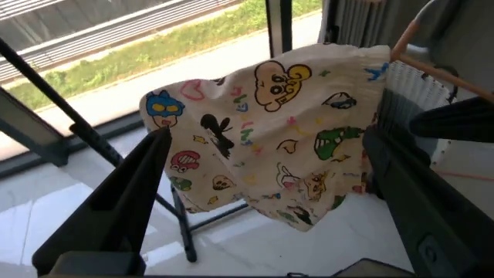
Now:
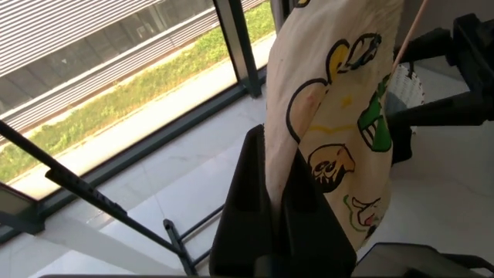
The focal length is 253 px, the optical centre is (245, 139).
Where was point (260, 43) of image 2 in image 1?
[308, 20]
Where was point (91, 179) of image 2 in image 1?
[113, 126]
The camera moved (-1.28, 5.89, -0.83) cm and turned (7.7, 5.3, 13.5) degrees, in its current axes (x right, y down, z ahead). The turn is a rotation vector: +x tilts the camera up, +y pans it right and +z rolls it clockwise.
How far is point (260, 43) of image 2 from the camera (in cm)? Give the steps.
In image 1: (308, 20)
Lens distortion: small
Corrected for the turn = (308, 20) rotated by (-7.7, -5.3, -13.5) degrees = (258, 52)
Disparity in y = 52 - 43 = 9 px, too small to triangulate
Depth by eye ≈ 157.1 cm
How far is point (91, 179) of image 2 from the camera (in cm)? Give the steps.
In image 1: (113, 126)
Lens distortion: small
Corrected for the turn = (113, 126) rotated by (-7.7, -5.3, -13.5) degrees = (85, 196)
Disparity in y = 196 - 179 = 17 px
Pixels from centre = 196 - 139 = 57 px
Depth = (focal length · move down - pixels from centre · move ahead) / disparity = (253 · 5.89 - 57 · (-0.83)) / 17 = (1490.17 - (-47.31)) / 17 = 1537.48 / 17 = 90.4 cm
